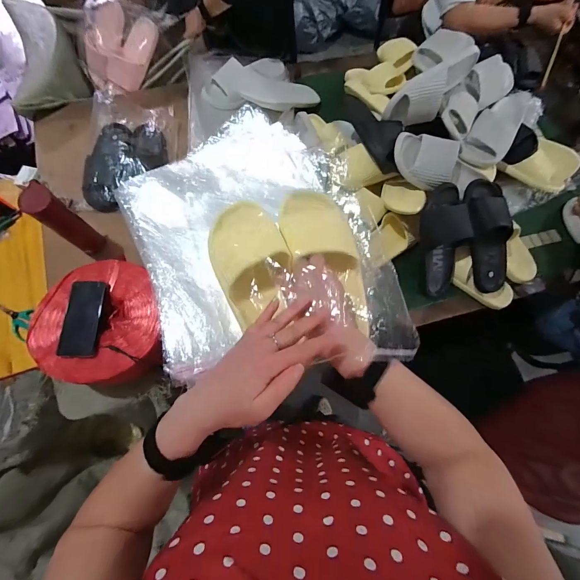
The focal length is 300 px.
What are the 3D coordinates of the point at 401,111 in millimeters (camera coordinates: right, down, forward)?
(278, -444, 756)

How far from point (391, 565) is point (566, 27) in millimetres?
1557

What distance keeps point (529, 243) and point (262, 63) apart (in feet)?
3.37

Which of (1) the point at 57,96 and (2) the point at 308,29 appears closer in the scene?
(1) the point at 57,96

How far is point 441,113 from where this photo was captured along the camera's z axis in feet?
2.58

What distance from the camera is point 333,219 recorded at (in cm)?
46.5

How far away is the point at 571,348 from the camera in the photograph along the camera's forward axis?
3.494 ft

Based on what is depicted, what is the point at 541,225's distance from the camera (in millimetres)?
921

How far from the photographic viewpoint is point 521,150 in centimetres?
92.4

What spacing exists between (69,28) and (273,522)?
1.52 m

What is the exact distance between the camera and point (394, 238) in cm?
83.3

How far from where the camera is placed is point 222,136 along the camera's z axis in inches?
22.40

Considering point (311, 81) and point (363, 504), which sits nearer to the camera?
point (363, 504)

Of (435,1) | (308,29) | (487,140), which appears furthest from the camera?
(308,29)

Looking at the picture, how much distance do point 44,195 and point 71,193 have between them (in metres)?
0.24

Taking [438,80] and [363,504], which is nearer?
[363,504]

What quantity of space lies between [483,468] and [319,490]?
18.0 centimetres

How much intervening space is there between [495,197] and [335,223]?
55.6cm

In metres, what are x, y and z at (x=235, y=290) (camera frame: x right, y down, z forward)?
(-0.071, 0.001, 0.393)

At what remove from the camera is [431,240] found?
76.4cm

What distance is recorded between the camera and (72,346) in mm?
623

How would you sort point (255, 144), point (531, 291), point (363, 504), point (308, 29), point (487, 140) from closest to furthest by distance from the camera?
point (363, 504) < point (255, 144) < point (487, 140) < point (531, 291) < point (308, 29)

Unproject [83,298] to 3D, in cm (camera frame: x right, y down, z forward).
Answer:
(-44.8, 1.9, 65.7)
